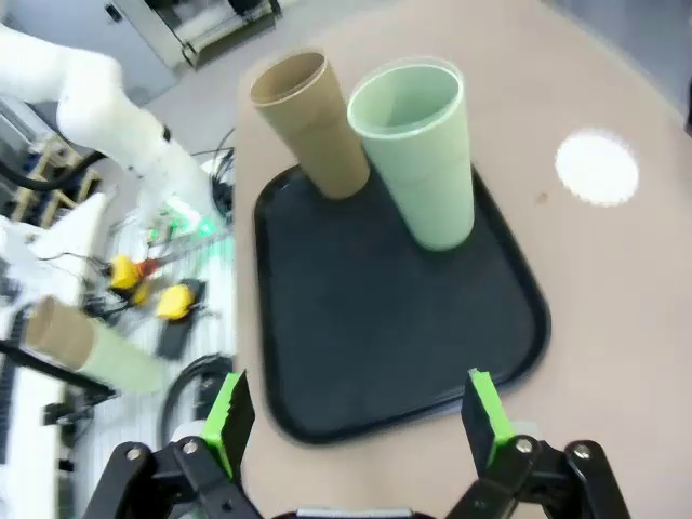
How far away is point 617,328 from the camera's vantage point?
0.821 ft

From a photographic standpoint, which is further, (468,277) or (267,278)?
(267,278)

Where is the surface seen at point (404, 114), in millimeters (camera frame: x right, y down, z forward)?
(57, -127, 297)

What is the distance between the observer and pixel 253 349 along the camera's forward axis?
0.400 meters

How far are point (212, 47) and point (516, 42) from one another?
136.01 inches

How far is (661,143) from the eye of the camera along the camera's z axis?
0.282 m

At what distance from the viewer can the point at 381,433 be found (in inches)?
11.91

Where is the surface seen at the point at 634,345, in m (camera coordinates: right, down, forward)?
(0.230, 0.057, 0.237)

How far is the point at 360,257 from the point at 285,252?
0.099 meters

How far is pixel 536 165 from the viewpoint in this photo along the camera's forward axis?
35.1cm

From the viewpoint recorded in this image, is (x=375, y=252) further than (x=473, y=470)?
Yes

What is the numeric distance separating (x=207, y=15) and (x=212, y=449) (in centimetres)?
364.7

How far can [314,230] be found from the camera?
44.5 cm

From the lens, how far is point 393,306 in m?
0.351

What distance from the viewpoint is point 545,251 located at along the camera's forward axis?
31.1 cm

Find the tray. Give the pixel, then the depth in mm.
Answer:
(395, 314), 348 mm

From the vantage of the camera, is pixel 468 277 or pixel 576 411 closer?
pixel 576 411

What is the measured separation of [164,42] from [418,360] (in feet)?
11.532
